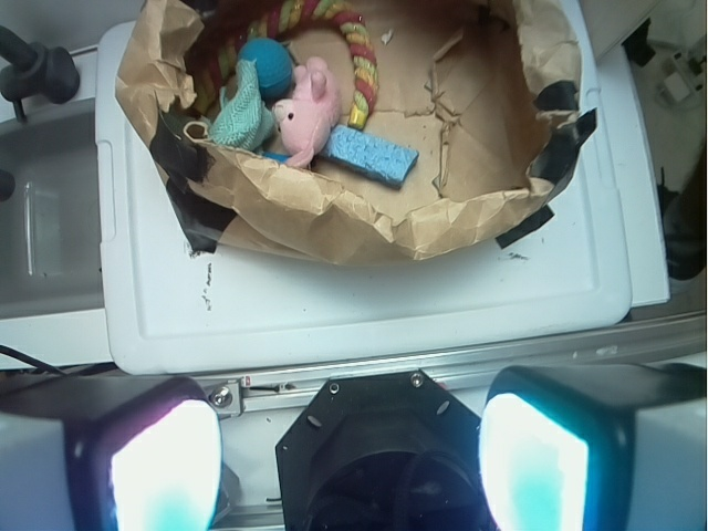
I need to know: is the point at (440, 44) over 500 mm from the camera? no
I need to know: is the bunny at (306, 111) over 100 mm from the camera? yes
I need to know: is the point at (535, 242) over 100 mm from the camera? yes
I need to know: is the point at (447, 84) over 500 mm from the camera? no
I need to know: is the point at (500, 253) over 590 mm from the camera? no
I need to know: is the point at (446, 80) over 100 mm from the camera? yes
